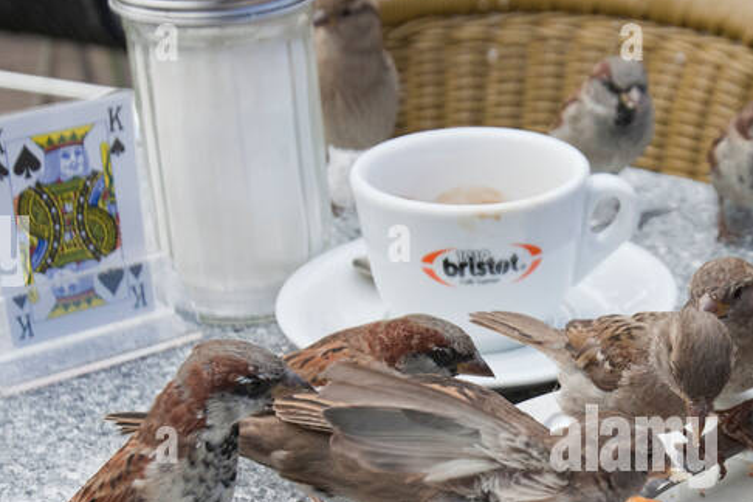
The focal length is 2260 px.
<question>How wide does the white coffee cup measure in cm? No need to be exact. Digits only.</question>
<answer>10</answer>
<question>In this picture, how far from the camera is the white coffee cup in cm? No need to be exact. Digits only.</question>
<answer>80</answer>
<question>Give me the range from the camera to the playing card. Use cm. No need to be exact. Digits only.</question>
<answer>83</answer>
